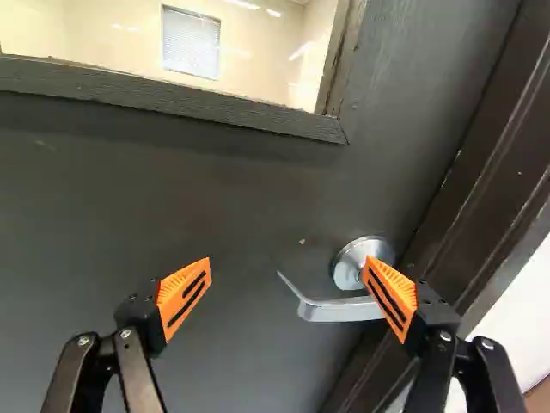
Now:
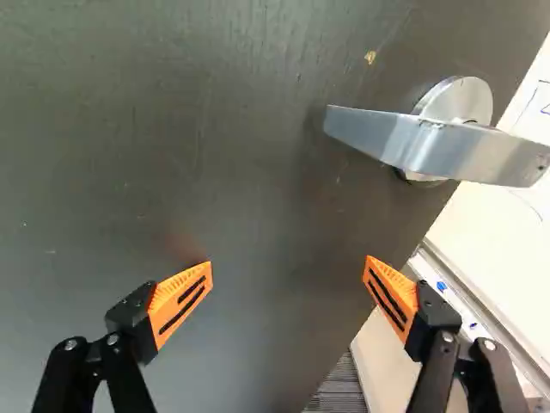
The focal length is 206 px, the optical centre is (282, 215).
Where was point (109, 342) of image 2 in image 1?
on the gripper
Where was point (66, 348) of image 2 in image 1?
on the gripper
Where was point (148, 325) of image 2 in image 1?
on the gripper
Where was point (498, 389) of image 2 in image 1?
on the gripper
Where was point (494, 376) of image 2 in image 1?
on the gripper
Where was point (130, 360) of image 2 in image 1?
on the gripper
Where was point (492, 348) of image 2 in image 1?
on the gripper
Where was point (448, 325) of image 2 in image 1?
on the gripper
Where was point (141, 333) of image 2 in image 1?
on the gripper
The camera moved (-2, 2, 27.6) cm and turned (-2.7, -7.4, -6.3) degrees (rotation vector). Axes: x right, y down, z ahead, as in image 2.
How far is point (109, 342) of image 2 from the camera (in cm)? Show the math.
Match in image 1: it moves with the camera, so can't triangulate
Estimated depth ~ 9.9 cm
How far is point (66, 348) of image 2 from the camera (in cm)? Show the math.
Match in image 1: it moves with the camera, so can't triangulate
Estimated depth ~ 9.5 cm
